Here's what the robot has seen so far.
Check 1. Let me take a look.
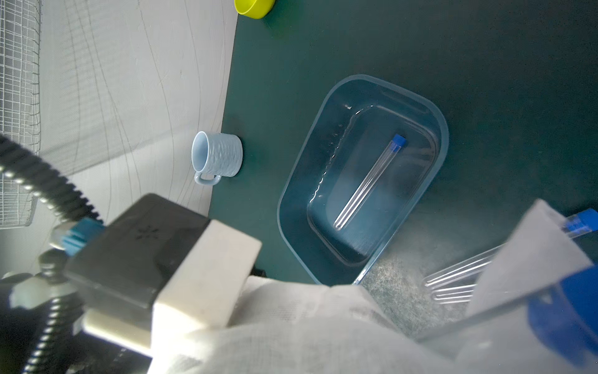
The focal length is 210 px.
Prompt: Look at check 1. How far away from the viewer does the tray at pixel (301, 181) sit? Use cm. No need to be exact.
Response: About 34cm

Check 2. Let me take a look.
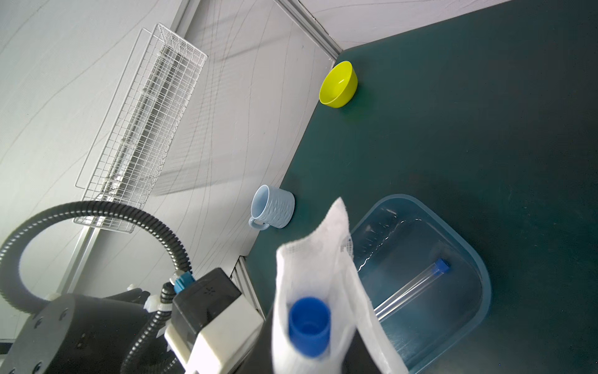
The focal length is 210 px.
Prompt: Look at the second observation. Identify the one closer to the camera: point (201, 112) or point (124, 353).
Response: Point (124, 353)

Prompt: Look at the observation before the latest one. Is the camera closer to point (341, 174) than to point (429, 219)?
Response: No

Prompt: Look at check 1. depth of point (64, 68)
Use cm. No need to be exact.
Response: About 39cm

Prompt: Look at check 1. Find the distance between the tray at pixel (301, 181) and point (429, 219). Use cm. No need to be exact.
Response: About 18cm

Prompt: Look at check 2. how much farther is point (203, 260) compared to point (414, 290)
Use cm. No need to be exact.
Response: About 37cm

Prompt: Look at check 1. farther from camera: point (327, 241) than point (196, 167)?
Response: No

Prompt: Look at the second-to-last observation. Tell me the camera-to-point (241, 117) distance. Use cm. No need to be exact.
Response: About 54cm

